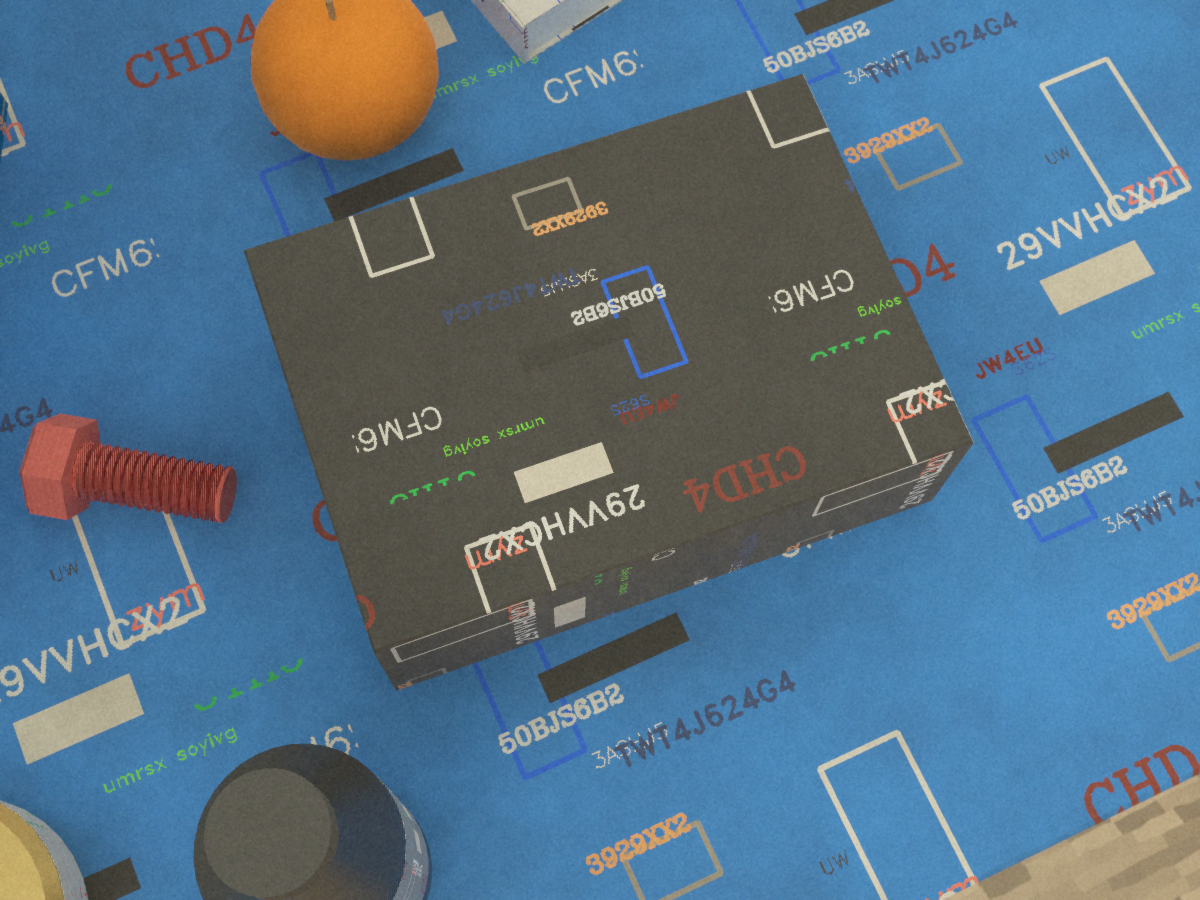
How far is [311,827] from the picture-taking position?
380 mm

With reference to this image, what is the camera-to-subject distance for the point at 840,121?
0.602 metres

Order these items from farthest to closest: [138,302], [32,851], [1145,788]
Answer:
[138,302] → [1145,788] → [32,851]

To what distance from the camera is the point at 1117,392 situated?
1.864 ft

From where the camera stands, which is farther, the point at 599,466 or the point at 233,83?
the point at 233,83

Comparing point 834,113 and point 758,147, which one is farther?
point 834,113

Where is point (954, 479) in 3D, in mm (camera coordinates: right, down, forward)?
(123, 10, 557)

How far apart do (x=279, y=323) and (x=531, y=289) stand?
0.080 metres

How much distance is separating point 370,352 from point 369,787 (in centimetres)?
14.5

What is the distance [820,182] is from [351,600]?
0.686 feet

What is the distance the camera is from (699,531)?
48.3 cm

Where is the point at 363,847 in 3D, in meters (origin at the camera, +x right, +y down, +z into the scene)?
(-0.060, 0.101, 0.405)

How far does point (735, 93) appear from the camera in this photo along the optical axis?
60.5cm

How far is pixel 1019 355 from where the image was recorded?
572mm

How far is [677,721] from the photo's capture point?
1.734ft

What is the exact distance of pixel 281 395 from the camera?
56.3 cm

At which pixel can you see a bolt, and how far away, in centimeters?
(116, 475), 52.8 centimeters

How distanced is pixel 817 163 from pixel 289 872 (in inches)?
11.14
